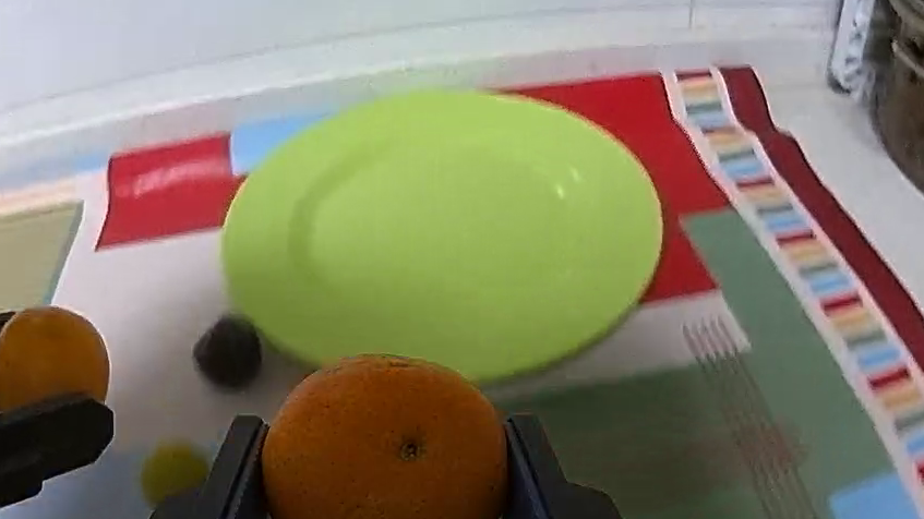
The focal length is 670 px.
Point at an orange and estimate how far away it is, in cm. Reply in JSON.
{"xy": [383, 458], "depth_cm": 9.4}
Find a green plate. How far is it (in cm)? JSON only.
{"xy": [474, 232], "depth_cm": 33.2}
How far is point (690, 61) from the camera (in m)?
0.402
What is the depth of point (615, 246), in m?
0.298
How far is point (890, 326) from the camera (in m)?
0.255
